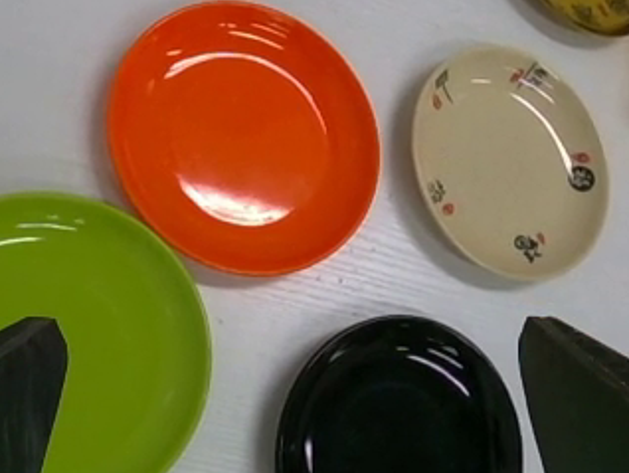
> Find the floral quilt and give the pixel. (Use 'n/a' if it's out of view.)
n/a
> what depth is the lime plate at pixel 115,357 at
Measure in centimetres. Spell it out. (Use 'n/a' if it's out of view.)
Thirty-seven centimetres.
